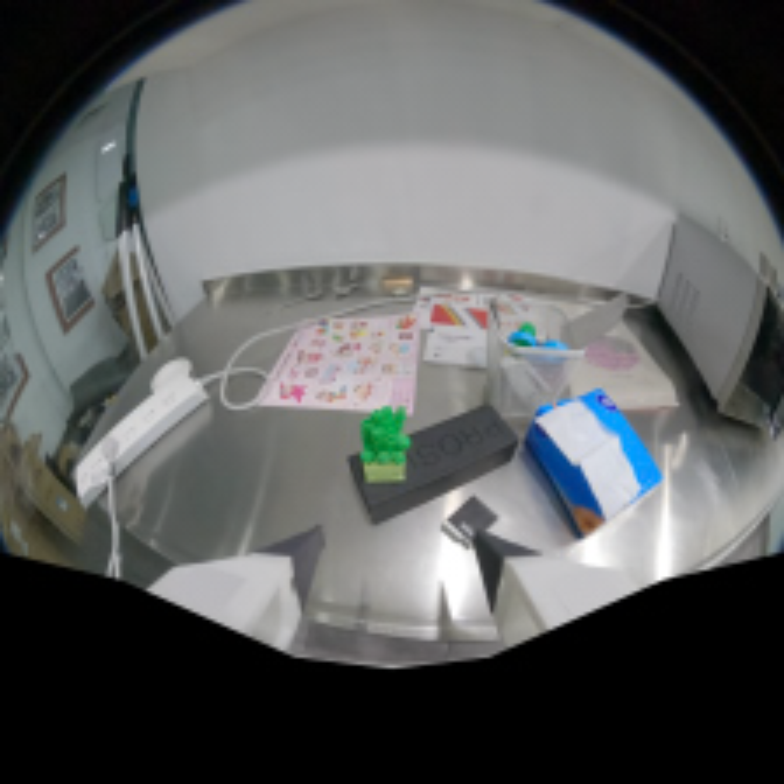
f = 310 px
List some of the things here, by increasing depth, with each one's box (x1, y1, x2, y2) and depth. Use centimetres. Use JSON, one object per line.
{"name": "blue and white package", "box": [525, 388, 662, 536], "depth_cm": 21.5}
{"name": "green toy plant", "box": [360, 406, 410, 483], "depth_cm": 23.1}
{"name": "small black square object", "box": [448, 497, 497, 536], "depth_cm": 25.0}
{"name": "black rectangular box", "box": [350, 406, 518, 522], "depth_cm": 27.1}
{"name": "clear plastic container", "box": [486, 294, 584, 424], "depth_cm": 29.4}
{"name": "white power strip", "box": [77, 378, 206, 508], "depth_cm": 36.2}
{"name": "pink sticker sheet", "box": [259, 315, 420, 413], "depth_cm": 42.3}

